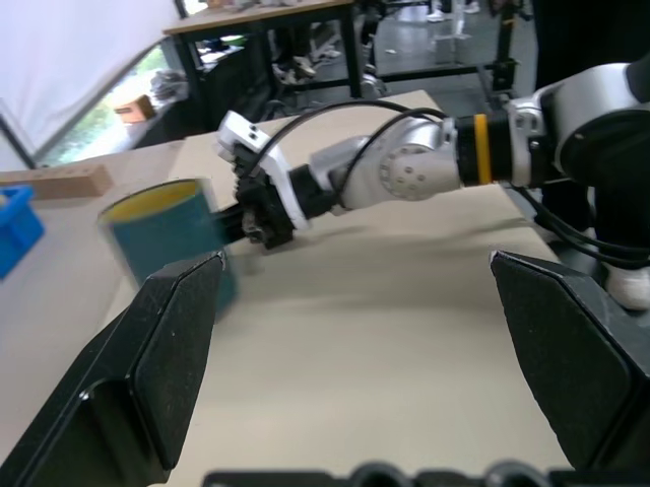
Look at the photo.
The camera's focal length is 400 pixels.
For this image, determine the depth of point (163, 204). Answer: 0.320 metres
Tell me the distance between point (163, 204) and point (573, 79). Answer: 0.319 metres
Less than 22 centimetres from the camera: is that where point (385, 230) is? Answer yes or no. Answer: no
